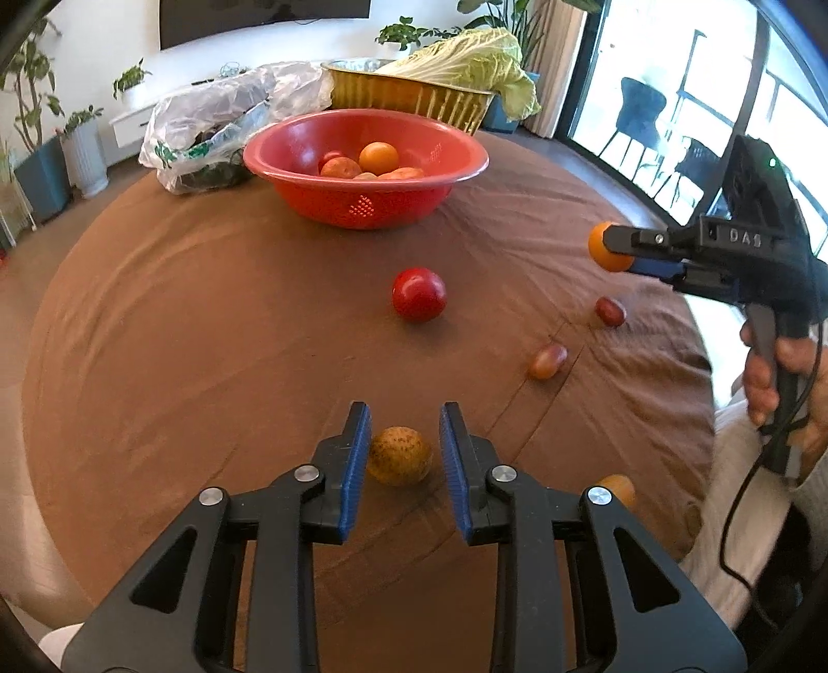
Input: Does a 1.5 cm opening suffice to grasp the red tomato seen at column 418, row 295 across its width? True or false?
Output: false
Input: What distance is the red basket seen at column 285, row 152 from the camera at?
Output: 23.9 cm from the camera.
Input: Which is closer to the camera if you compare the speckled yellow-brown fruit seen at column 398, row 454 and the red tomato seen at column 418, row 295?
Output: Looks like the speckled yellow-brown fruit.
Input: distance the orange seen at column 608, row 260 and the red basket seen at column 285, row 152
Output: Looks like 27.3 cm.
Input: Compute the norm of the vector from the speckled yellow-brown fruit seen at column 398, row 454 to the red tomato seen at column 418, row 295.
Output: It comes to 8.4 cm.
